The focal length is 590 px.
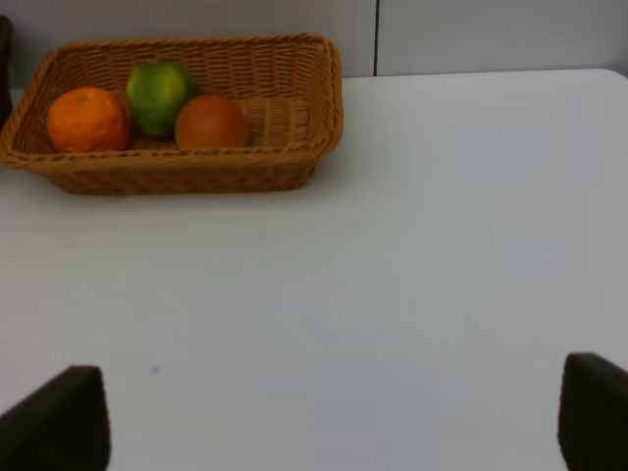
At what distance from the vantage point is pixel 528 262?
474 millimetres

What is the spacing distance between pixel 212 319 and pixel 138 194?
16.1 cm

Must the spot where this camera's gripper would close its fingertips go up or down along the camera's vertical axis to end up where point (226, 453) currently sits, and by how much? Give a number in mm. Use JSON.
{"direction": "down", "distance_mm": 105}

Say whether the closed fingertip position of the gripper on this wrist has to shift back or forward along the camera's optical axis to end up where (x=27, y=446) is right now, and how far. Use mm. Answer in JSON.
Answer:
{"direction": "back", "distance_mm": 30}

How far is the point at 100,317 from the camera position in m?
0.457

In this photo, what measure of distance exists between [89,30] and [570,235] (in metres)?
0.508

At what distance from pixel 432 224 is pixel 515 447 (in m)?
0.199

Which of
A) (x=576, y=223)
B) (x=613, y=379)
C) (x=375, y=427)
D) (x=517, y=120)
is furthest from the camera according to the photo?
(x=517, y=120)

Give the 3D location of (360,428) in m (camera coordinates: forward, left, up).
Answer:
(0.385, -0.031, -0.122)

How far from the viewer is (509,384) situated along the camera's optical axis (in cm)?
40.2

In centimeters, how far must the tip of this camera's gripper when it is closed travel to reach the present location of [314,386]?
29.6

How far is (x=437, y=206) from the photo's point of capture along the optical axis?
0.522 meters

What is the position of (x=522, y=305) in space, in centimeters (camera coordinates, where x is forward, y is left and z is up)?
(44.5, -15.6, -4.9)

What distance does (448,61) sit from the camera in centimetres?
65.6

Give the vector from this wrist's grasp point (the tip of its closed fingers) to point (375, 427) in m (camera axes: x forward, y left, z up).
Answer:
(0.265, -0.035, -0.091)

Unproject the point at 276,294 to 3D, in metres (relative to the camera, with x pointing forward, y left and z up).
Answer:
(0.463, 0.029, -0.043)

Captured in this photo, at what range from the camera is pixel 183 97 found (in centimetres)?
53.6

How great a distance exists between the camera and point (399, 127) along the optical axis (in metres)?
0.603

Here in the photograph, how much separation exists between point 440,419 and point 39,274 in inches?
13.20

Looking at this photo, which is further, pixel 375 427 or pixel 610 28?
pixel 610 28

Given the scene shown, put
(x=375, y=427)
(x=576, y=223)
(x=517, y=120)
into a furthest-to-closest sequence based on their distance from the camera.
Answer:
(x=517, y=120) > (x=576, y=223) > (x=375, y=427)

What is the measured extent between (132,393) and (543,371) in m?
0.282

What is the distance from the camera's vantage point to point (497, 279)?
1.520 feet

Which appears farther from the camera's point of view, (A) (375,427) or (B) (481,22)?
(B) (481,22)

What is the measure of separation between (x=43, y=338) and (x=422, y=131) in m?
0.390

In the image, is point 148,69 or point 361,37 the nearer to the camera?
point 148,69

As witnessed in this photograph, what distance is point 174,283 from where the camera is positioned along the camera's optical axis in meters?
0.476
